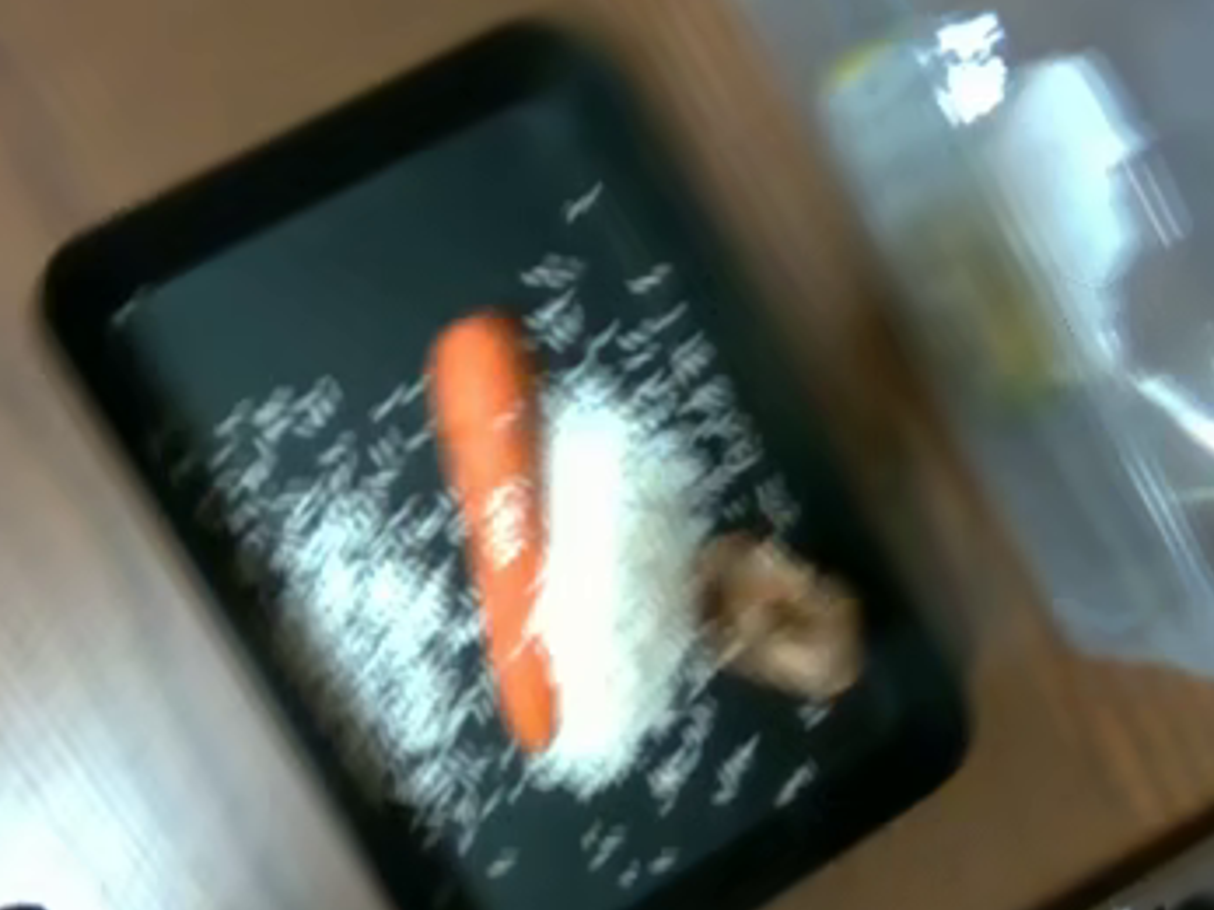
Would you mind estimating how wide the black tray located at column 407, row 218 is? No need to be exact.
19 cm
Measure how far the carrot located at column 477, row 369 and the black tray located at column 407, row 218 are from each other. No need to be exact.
6 cm
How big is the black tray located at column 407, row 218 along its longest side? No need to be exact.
28 cm
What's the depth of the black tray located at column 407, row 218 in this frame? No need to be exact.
37 cm
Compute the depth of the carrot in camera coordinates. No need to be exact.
35 cm
